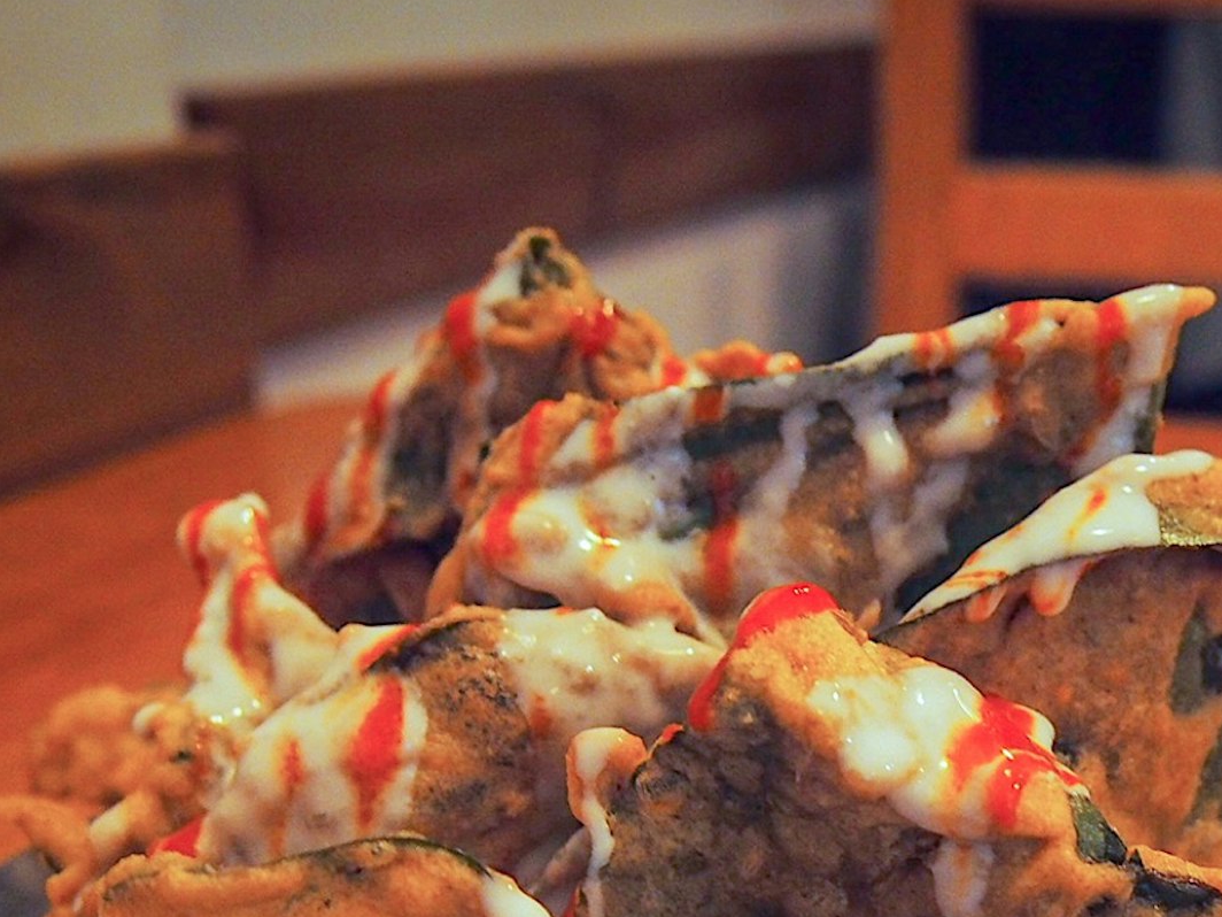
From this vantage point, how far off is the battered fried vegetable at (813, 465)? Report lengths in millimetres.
Approximately 348 mm.

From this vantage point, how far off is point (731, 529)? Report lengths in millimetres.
Approximately 349 mm.

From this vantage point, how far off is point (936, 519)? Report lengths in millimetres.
Approximately 352 mm.

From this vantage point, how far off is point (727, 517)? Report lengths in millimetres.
Approximately 349 mm.

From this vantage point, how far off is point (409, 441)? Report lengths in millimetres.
Approximately 378 mm.

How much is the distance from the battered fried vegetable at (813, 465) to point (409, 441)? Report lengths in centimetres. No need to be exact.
About 7 cm apart.

